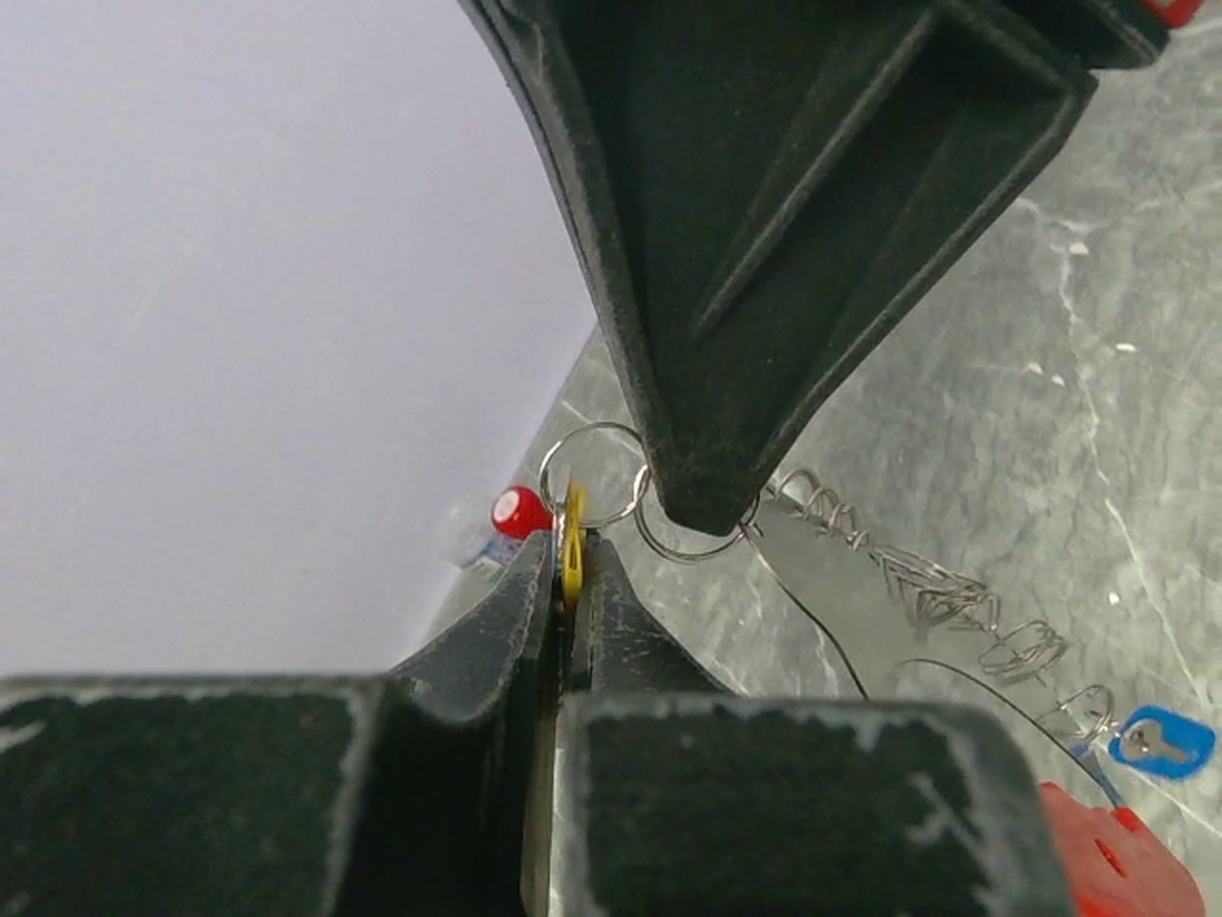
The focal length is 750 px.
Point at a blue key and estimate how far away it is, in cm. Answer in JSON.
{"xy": [1159, 744], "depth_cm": 27.4}
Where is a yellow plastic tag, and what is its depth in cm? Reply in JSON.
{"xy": [566, 549], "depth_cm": 12.7}
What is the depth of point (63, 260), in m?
0.45
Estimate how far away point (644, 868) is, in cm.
3.0
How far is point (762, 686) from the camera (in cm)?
39.5
